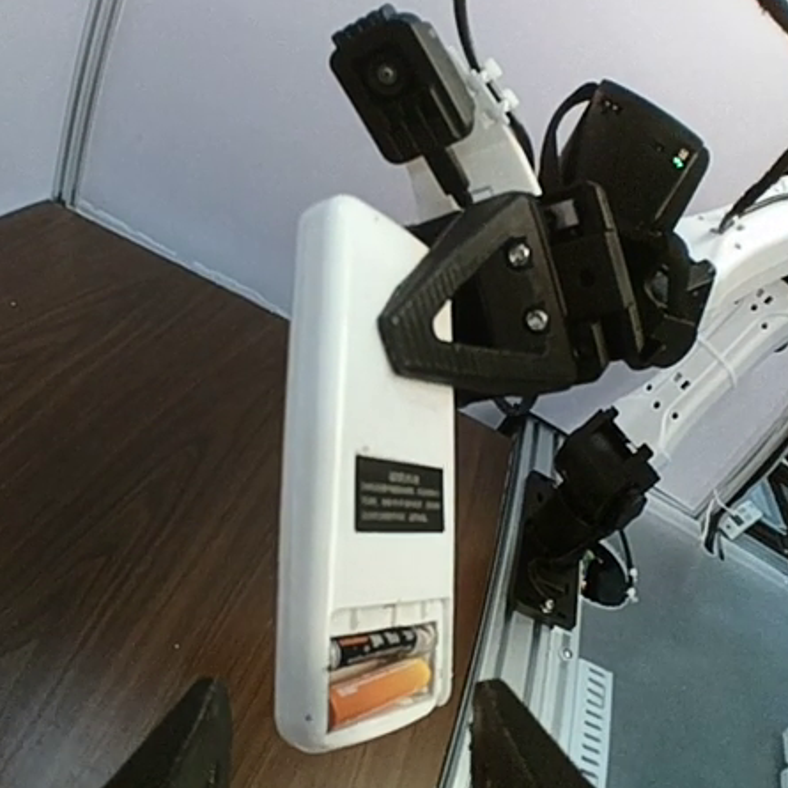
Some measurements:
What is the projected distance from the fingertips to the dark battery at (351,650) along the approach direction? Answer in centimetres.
2.4 cm
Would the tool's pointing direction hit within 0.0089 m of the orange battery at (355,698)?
nope
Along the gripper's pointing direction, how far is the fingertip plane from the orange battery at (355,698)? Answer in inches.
0.7 in
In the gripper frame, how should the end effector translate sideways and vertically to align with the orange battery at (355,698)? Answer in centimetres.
0.1 cm to the right, then 2.1 cm down
